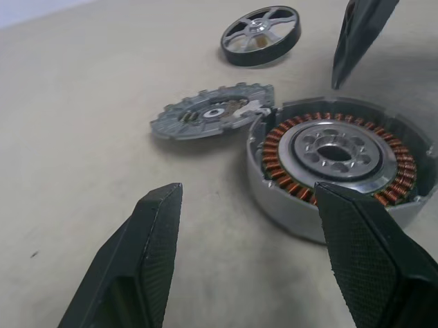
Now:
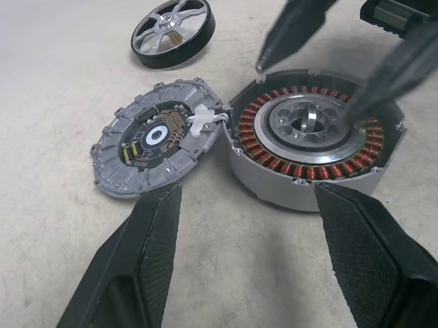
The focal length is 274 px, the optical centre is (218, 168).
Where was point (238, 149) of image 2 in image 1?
moved
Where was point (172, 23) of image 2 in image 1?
[262, 28]
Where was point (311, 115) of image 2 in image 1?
moved
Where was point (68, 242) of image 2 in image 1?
hidden
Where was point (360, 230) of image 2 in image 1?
on the gripper
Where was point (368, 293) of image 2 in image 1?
on the gripper
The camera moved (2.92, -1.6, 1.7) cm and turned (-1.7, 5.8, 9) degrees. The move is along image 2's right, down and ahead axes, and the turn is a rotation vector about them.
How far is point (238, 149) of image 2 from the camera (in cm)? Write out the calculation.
In image 1: it moved, so can't triangulate
Depth by eye: about 11.7 cm
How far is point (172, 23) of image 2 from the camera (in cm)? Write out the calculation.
In image 1: (262, 28)
Lens distortion: small
With the camera's turn undone = (262, 28) rotated by (1.7, -5.8, -9) degrees = (211, 16)
Shift in x = 211 - 172 = 39 px
Pixels from centre = 211 - 218 = -7 px
Depth = (focal length * move right - pixels from centre * move ahead) / shift = (274 * 2.92 - (-7) * 1.7) / 39 = (800.08 - (-11.9)) / 39 = 811.98 / 39 = 20.8 cm
